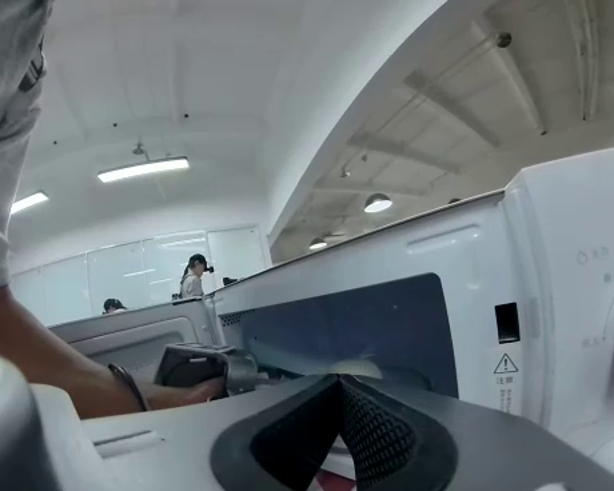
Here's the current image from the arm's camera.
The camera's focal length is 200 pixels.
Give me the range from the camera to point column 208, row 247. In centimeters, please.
344.0
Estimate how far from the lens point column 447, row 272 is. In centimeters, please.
8.9
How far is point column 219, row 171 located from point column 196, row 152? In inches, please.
21.1
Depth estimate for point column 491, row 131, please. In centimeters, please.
300.3
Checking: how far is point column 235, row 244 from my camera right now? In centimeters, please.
361.3
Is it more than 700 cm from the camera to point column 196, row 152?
no
